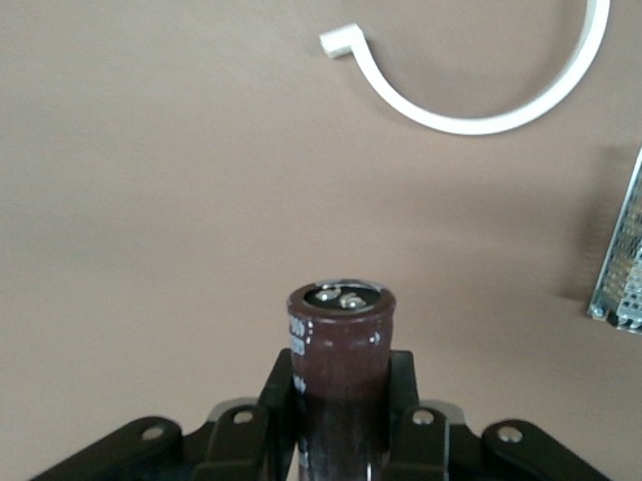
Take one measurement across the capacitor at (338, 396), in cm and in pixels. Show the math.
Physical size ≈ 2.3 cm
Edges: (298, 396), (387, 396)
Apparent size = 387 − 298 = 89 px
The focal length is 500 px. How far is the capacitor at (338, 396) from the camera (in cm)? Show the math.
Distance from the camera = focal length × physical size ÷ apparent size = 500 × 2.3 ÷ 89 = 12.9 cm
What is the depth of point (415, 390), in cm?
13.5
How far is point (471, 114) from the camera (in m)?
0.343
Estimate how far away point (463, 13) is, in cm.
33.2
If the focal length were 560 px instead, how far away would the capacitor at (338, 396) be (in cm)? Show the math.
Distance from the camera = focal length × physical size ÷ apparent size = 560 × 2.3 ÷ 89 = 14.5 cm
